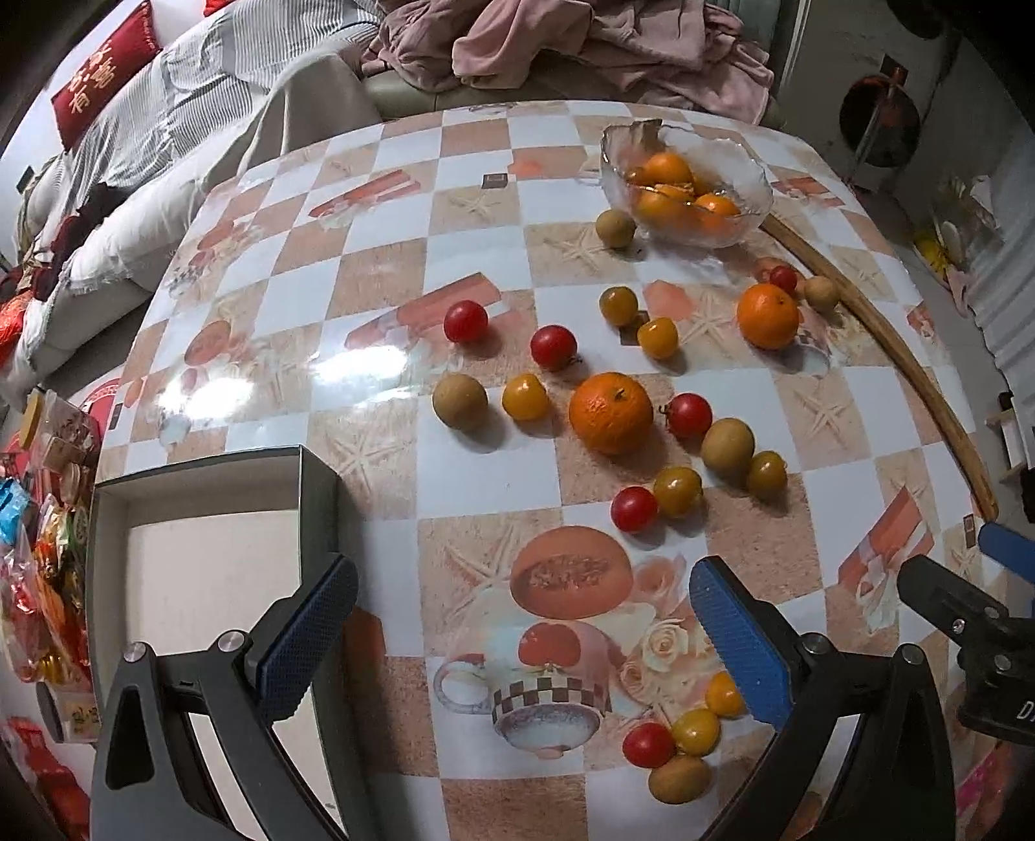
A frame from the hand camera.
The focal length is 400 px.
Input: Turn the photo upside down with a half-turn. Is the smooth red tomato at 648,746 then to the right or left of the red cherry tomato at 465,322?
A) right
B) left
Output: B
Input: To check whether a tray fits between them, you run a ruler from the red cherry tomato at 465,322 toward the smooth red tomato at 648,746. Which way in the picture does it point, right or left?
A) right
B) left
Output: A
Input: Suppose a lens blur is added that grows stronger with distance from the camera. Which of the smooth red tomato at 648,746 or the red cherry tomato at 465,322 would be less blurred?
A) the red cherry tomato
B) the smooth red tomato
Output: B
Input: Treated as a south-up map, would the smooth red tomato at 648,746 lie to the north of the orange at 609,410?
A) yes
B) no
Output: A
